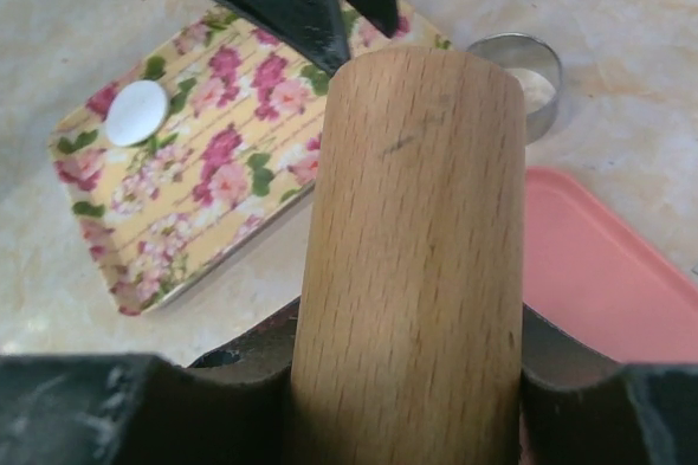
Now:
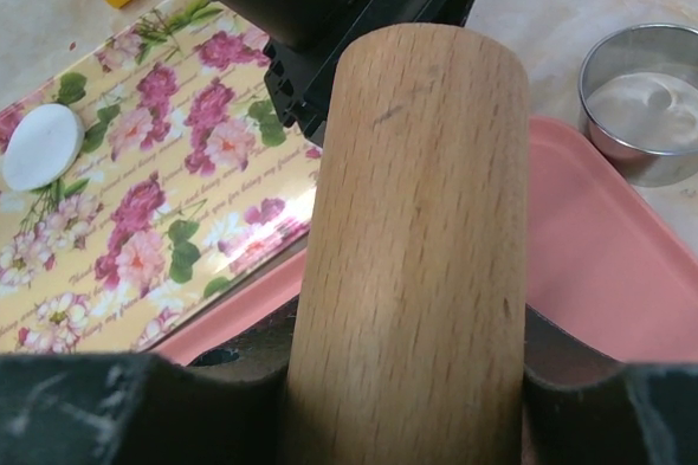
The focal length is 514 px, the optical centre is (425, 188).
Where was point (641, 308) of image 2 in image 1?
[536, 151]
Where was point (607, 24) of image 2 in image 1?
out of view
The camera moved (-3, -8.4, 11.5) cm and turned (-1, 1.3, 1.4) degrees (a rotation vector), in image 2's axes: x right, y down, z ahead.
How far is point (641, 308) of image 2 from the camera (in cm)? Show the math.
In image 1: (536, 151)
Lens distortion: small
Without the rotation = (536, 151) rotated by (1, -1.3, -1.4) degrees = (523, 140)
Shift in y = 140 - 308 = -168 px
Pixels from centre = 140 - 188 = -48 px
Depth = (focal length * move down - pixels from centre * move ahead) / shift = (514 * (-8.4) - (-48) * 11.5) / (-168) = (-4317.6 - (-552)) / (-168) = -3765.6 / (-168) = 22.4 cm
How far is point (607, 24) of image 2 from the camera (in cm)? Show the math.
In image 1: out of view, so can't triangulate
Depth by eye ~ 28.4 cm
